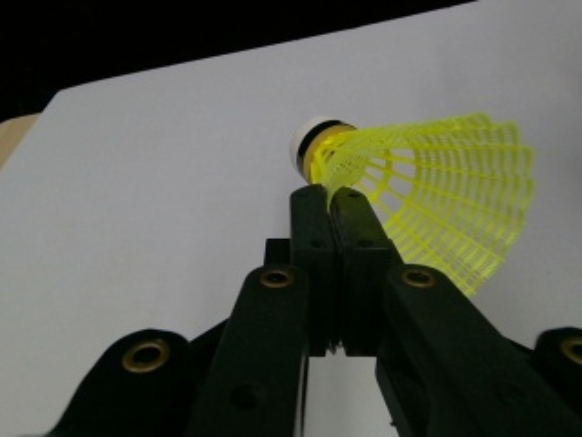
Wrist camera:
**Does pixel (350, 275) sit beyond the 0.04 metres mark from the camera?**
Yes.

**What's the distance to pixel (284, 137) from the camera position in metres? Reply in plain English.**
The depth of pixel (284, 137) is 0.274 metres.

**Let me know the depth of pixel (411, 68). In metres, please. Reply in plain English.**
In this image, the depth of pixel (411, 68) is roughly 0.285 metres.

**Is pixel (106, 186) less than 0.6 metres from the camera?**
Yes.

